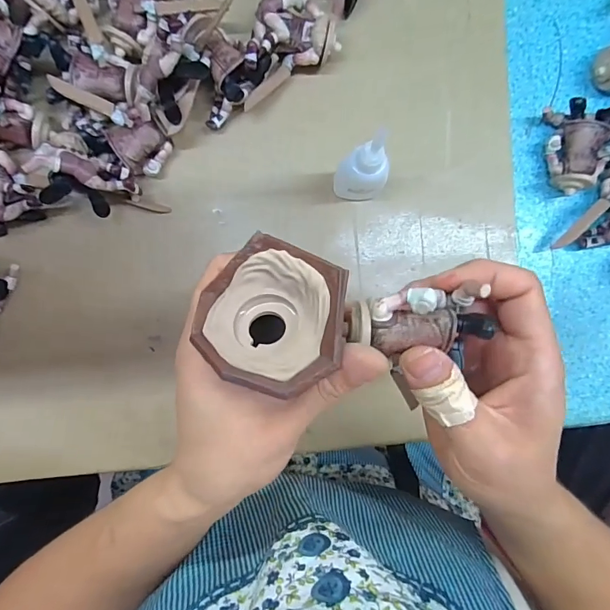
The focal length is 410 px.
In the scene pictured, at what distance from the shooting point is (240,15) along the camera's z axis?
29.9cm

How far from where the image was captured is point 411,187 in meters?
0.309

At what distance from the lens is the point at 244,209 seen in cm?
30.4

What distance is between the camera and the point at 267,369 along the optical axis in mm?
159

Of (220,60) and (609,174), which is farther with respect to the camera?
(609,174)

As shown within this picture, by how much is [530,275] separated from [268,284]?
115 millimetres

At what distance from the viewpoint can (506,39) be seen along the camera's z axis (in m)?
0.310

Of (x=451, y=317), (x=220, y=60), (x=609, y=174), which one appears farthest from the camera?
(x=609, y=174)

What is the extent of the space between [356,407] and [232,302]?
0.568ft

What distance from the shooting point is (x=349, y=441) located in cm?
31.0

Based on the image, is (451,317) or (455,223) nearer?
(451,317)

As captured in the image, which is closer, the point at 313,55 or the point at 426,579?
the point at 426,579

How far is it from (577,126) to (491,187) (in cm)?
6.4

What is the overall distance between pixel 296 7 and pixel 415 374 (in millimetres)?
256

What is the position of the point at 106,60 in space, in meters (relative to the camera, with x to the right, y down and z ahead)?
(-0.130, -0.160, 0.272)

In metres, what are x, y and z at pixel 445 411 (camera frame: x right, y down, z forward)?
(0.061, 0.046, 0.177)

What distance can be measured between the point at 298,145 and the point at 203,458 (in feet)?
0.742

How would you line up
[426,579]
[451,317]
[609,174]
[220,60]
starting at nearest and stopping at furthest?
[451,317]
[426,579]
[220,60]
[609,174]

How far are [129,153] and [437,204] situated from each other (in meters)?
0.219

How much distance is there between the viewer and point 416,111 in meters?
0.307

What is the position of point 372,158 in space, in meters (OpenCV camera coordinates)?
(0.039, -0.084, 0.241)

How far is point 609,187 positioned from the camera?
0.301 meters

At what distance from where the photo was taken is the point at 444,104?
12.15 inches
